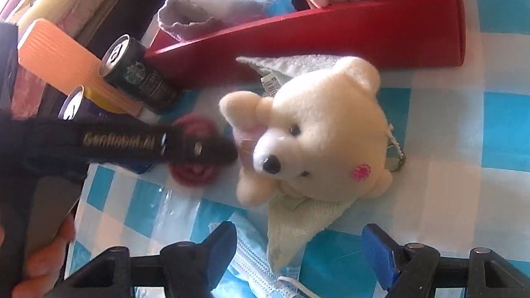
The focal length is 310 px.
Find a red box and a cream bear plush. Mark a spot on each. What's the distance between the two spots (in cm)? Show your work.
Red box: at (416, 29), depth ≈ 17.5 cm
Cream bear plush: at (317, 140), depth ≈ 16.0 cm
Difference across the image ≈ 9.8 cm
Depth difference = 17.5 − 16.0 = 1.5 cm
Distance = √(difference across the image² + depth difference²) = √(9.8² + 1.5²) = 9.9 cm
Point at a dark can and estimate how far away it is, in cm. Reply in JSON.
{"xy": [124, 68], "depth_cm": 26.4}
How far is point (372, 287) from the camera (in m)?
0.18
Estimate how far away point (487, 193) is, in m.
0.17
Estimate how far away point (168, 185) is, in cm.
29.1
